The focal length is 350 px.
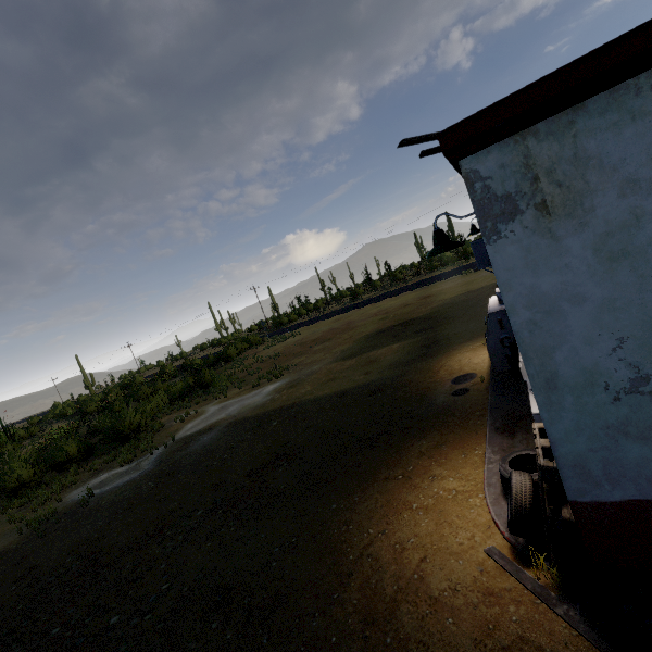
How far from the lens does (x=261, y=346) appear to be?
38.7m

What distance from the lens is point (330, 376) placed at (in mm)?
15716

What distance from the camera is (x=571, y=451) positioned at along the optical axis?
3.07 metres

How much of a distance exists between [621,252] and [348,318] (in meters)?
31.0

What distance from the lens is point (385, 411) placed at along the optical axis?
9305mm

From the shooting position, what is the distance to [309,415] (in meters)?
11.6

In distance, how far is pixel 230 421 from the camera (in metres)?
15.2

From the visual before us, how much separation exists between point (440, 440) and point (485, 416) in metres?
1.05

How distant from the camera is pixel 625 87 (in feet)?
7.58

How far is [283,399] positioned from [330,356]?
5505mm

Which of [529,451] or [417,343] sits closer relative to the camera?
[529,451]

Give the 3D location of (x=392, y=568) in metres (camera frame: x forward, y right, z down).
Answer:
(4.30, 0.81, 2.97)

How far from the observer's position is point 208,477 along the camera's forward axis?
991 cm

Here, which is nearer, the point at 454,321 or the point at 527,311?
the point at 527,311

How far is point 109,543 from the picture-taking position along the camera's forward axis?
8.32m

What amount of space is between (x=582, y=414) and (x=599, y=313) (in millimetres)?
880

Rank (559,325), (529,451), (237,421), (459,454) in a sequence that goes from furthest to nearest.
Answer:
1. (237,421)
2. (459,454)
3. (529,451)
4. (559,325)

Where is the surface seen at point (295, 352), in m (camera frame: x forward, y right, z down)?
(26.99, -2.41, 2.07)

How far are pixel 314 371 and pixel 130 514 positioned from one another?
32.7 ft

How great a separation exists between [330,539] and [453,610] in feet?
7.15

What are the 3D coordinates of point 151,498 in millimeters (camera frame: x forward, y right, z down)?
(10122, -5028, 4964)

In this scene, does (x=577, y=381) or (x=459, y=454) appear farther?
(x=459, y=454)

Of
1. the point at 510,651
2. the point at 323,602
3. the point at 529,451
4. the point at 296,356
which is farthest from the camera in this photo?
the point at 296,356
